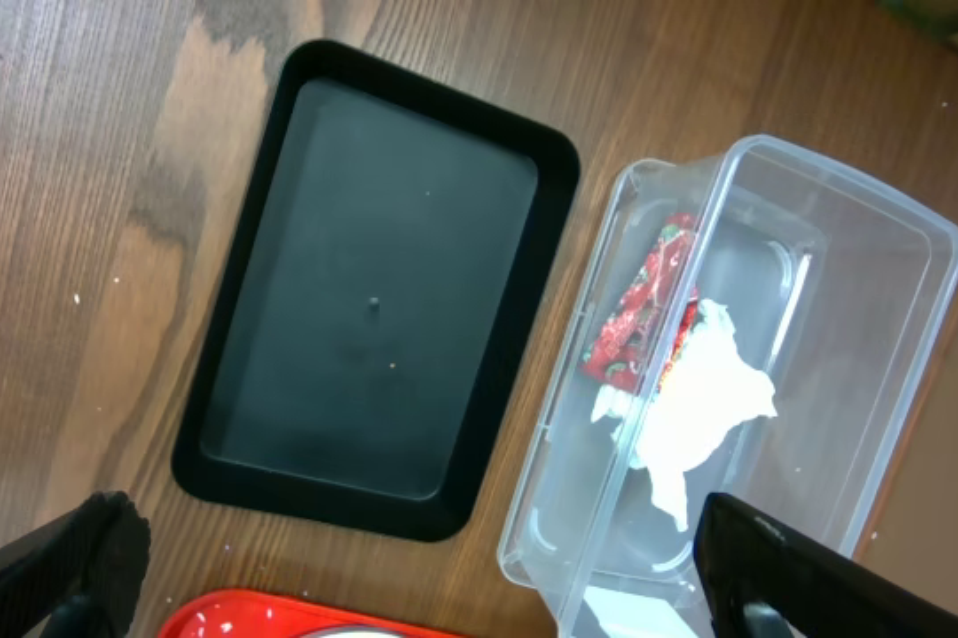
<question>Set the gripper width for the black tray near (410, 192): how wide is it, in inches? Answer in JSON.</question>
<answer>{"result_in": 7.9}</answer>
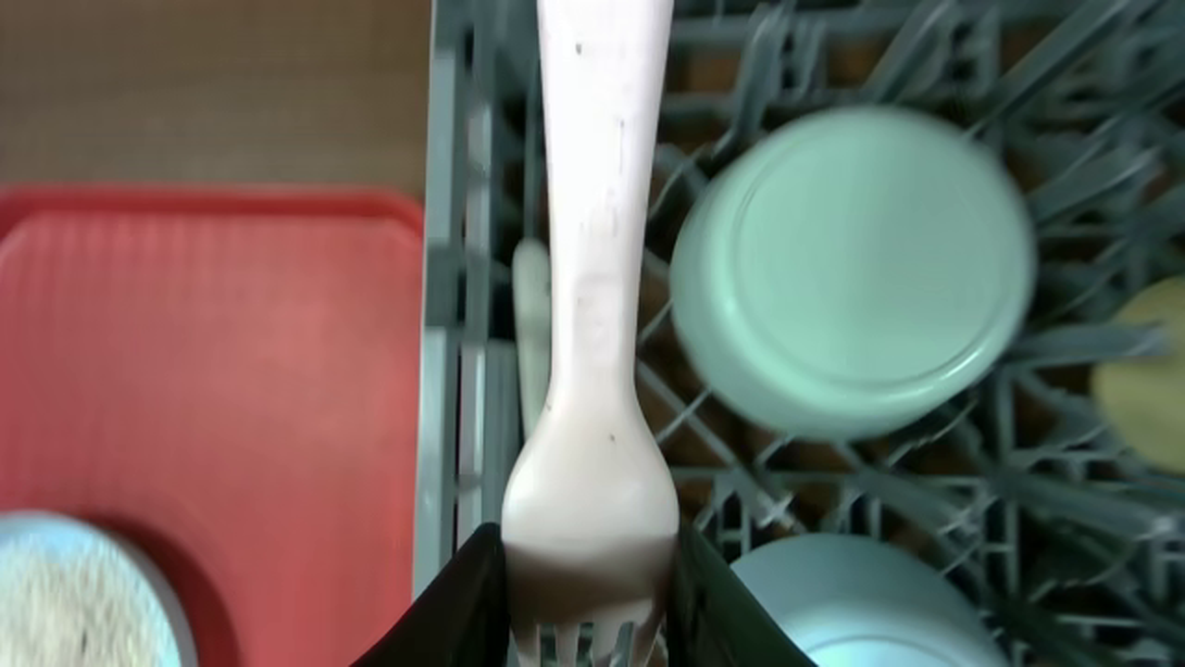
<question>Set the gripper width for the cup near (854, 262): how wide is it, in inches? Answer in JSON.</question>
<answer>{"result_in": 4.6}</answer>
